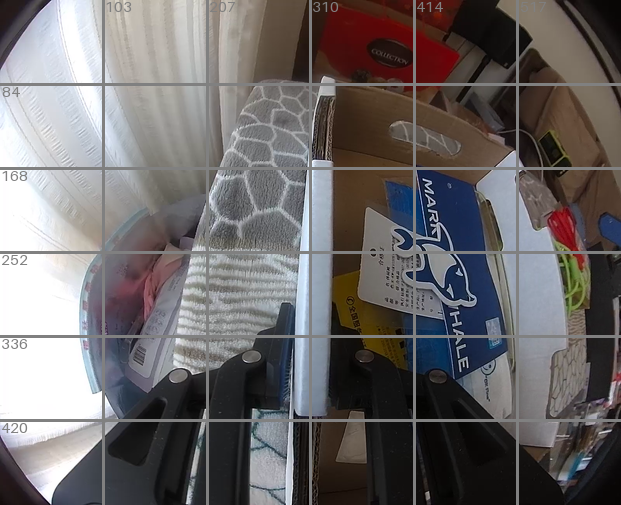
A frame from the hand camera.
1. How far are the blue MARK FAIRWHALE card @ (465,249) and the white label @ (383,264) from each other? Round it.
A straight line from the blue MARK FAIRWHALE card @ (465,249) to the white label @ (383,264) would be 8 centimetres long.
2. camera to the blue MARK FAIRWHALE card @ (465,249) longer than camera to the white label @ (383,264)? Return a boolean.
True
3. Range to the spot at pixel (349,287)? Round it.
The spot at pixel (349,287) appears at a camera distance of 13 centimetres.
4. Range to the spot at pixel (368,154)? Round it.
From the lens, the spot at pixel (368,154) is about 18 centimetres away.
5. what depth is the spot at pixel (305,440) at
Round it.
The distance from the camera to the spot at pixel (305,440) is 6 centimetres.
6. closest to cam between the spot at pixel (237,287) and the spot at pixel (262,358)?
Of the spot at pixel (237,287) and the spot at pixel (262,358), nearest the camera position is the spot at pixel (262,358).
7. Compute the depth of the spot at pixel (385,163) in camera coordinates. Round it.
The distance from the camera to the spot at pixel (385,163) is 18 centimetres.
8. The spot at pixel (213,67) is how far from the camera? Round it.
The estimated depth of the spot at pixel (213,67) from the camera is 20 centimetres.
